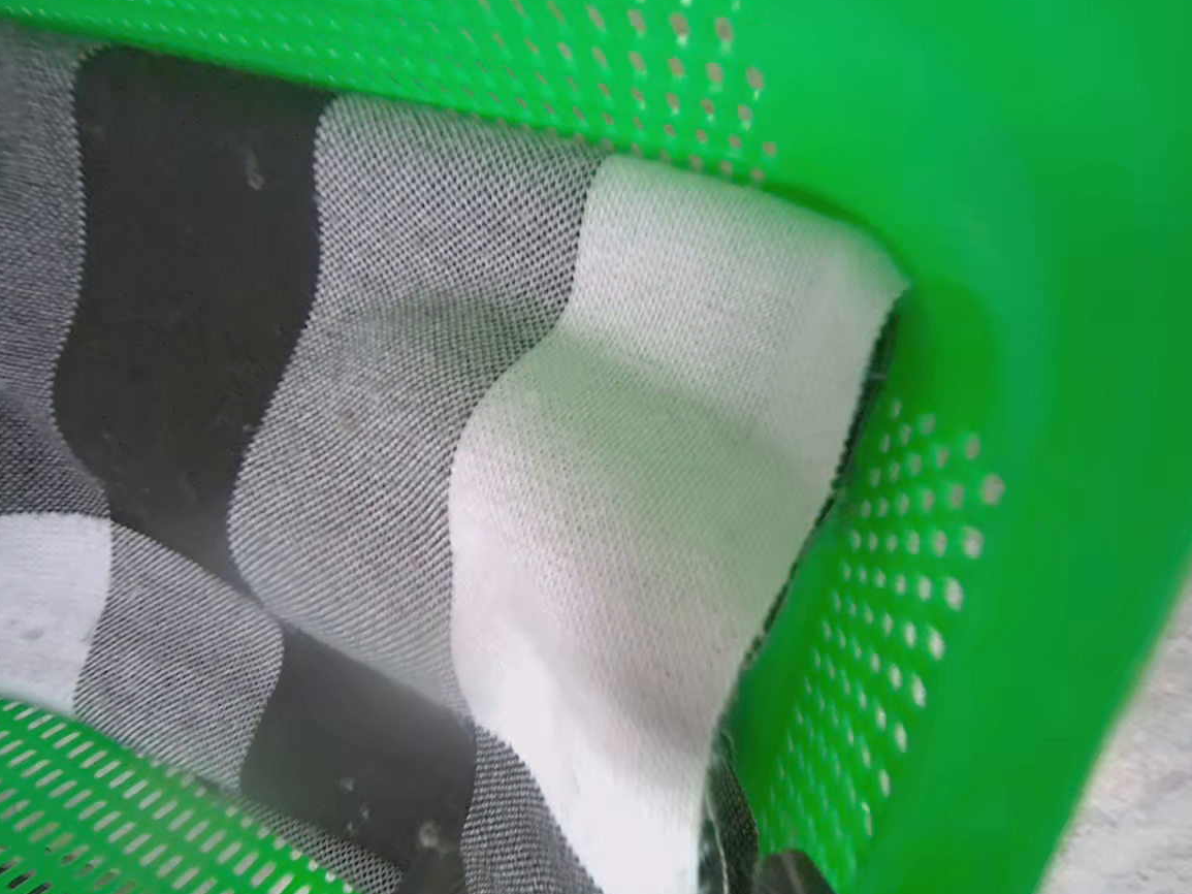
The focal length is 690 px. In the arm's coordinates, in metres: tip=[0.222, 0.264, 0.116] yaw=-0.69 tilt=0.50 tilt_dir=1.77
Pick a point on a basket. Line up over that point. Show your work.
Basket: pixel (910, 27)
Spot straight below the gripper: (697, 735)
Offset right in the picture ~ 0.028 m
Offset up in the picture ~ 0.104 m
Picture right, in the arm's axes = (cos(yaw), sin(yaw)) = (cos(-0.69), sin(-0.69)) = (0.771, -0.637)
Picture up, in the arm's axes = (-sin(yaw), cos(yaw)) = (0.637, 0.771)
Move = offset right * picture right + offset up * picture up = 0.028 * (0.771, -0.637) + 0.104 * (0.637, 0.771) = (0.088, 0.062) m
Goal = tip + move = (0.222, 0.264) + (0.088, 0.062) = (0.310, 0.326) m
Distance to move = sqrt(0.088**2 + 0.062**2) = 0.108 m
Lined up to begin with (within 0.02 m)? 0.108 >= 0.02, so no
